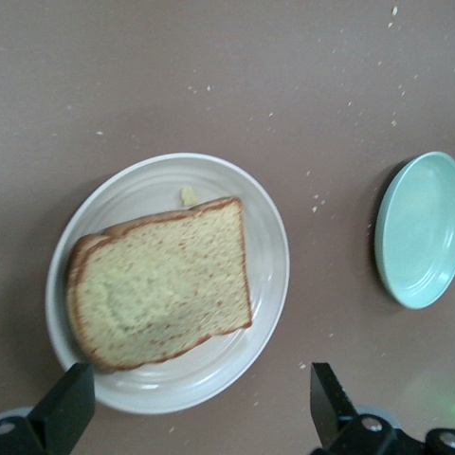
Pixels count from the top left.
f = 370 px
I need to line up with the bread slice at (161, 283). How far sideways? 3.8 centimeters left
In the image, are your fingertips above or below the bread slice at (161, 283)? below
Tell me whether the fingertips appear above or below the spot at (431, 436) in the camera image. above
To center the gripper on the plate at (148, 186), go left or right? left
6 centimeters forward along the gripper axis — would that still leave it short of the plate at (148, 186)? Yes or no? yes
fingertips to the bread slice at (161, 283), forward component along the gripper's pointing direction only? 11.0 centimeters
